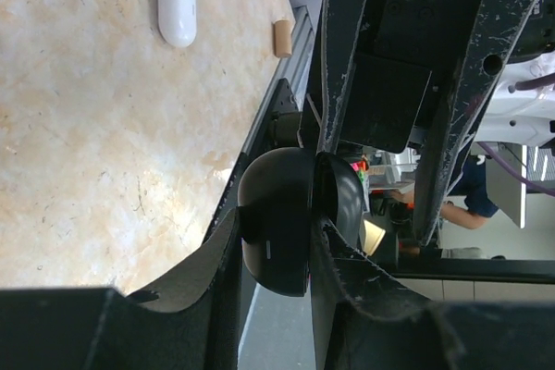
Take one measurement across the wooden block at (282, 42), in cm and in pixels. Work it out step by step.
True size ≈ 5.7 cm
Endpoints: (282, 19), (282, 57)
Apparent size = 57 - 19 = 38 px
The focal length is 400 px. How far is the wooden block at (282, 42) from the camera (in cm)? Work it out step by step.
Depth = focal length · true size / apparent size = 400 · 5.7 / 38 = 60.0 cm
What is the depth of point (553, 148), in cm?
45.5
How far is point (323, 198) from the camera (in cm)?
14.0
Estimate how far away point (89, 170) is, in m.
0.28
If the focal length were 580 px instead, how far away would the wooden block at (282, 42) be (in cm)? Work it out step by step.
Depth = focal length · true size / apparent size = 580 · 5.7 / 38 = 87.0 cm
